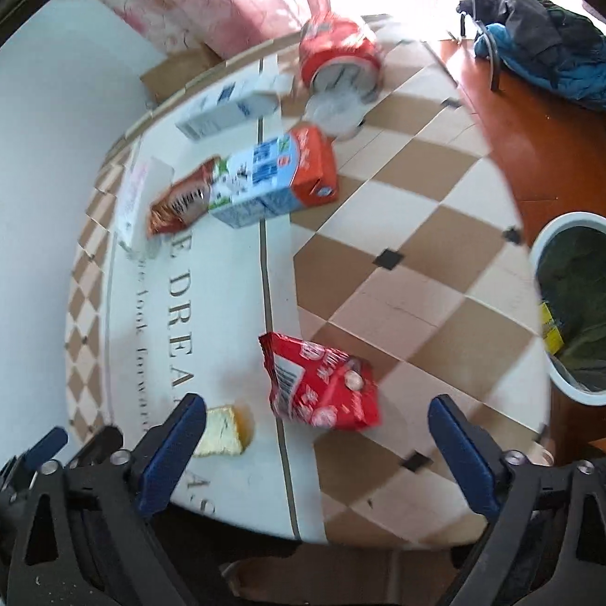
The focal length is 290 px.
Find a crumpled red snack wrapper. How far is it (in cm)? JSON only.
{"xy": [321, 387], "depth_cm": 13.2}
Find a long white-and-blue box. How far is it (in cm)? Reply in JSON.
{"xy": [226, 112], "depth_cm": 21.9}
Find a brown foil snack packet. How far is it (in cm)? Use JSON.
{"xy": [179, 201], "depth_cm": 21.6}
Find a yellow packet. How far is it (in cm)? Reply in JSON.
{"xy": [552, 329], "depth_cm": 43.9}
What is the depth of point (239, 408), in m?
0.19
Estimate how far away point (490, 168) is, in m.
0.15
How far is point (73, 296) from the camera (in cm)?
33.2
